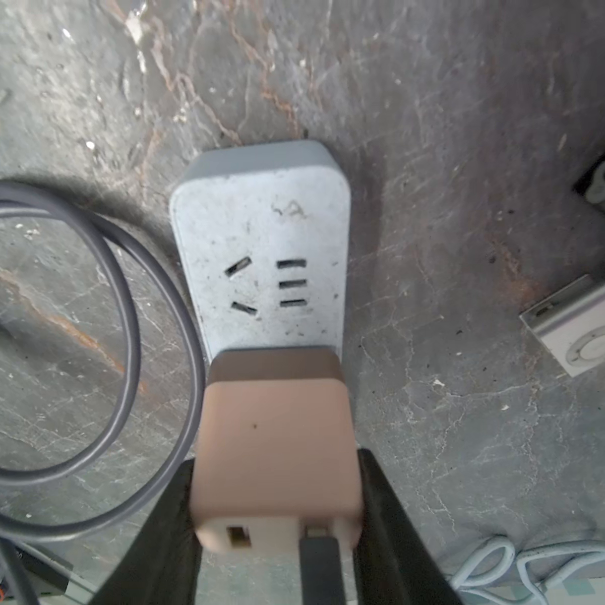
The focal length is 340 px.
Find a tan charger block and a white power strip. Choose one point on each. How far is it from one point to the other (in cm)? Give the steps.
Tan charger block: pixel (274, 449), depth ~ 8.2 cm
White power strip: pixel (261, 235), depth ~ 8.5 cm
Difference in the image plane ~ 4.9 cm
Depth difference = 8.5 - 8.2 = 0.3 cm
Total distance = sqrt(difference in the image plane**2 + depth difference**2) = sqrt(4.9**2 + 0.3**2) = 4.9 cm
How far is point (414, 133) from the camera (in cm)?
9.7
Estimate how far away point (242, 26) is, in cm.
8.2
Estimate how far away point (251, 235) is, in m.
0.085
